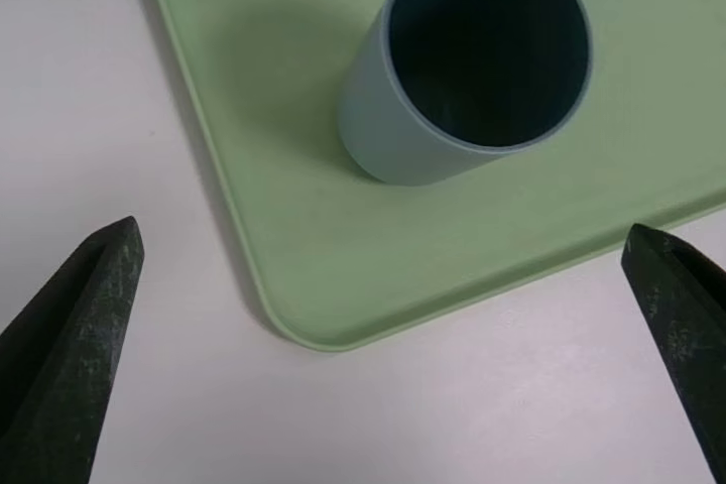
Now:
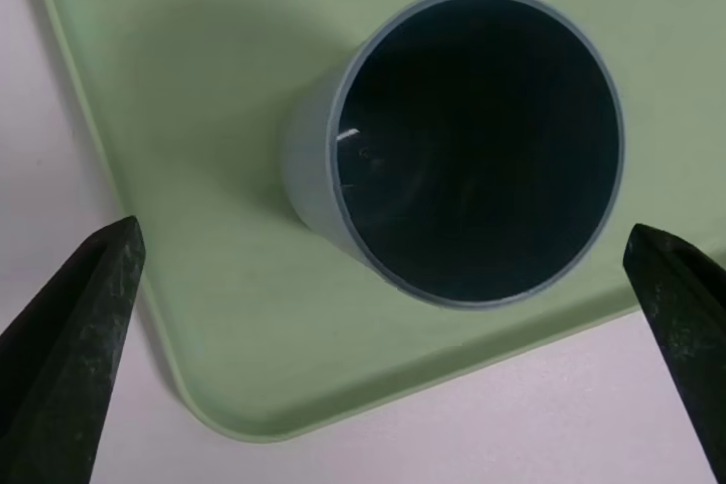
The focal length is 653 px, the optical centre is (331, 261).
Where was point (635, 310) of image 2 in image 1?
hidden
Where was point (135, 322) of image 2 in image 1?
[229, 259]
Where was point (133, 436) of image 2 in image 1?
[230, 355]
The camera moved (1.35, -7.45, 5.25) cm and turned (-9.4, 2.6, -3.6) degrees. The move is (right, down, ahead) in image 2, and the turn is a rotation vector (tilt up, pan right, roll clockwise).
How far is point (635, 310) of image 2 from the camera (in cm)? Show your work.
Same point in image 1: hidden, so can't triangulate
Depth ≈ 27.5 cm
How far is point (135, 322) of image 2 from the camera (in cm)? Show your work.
Same point in image 1: (229, 259)
Lens distortion: small
Without the rotation = (229, 259) rotated by (9.4, -2.6, 3.6) degrees = (200, 143)
Shift in y = 143 - 322 = -179 px
Pixels from centre = 143 - 261 = -118 px
Depth = (focal length × move down - pixels from centre × move ahead) / shift = (653 × (-7.45) - (-118) × 5.25) / (-179) = (-4864.85 - (-619.5)) / (-179) = -4245.35 / (-179) = 23.7 cm
